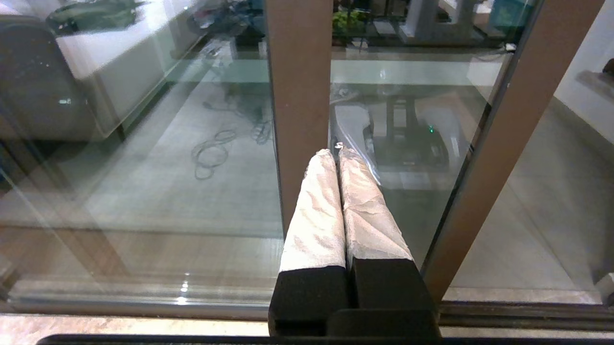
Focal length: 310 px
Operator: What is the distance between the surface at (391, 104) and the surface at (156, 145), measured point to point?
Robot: 46 centimetres
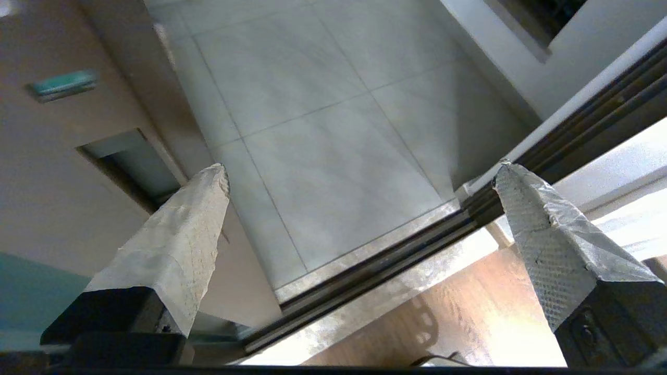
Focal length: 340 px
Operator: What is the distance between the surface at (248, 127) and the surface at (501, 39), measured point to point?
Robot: 128 centimetres
